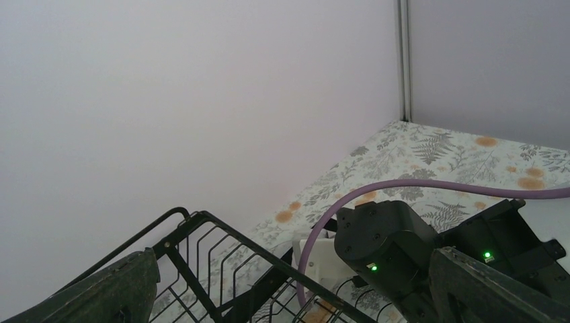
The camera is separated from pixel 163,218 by 313 mm.
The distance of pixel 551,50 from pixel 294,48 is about 540 mm.
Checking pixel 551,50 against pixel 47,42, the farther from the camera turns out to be pixel 551,50.
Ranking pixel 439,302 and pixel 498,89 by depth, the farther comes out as pixel 498,89.
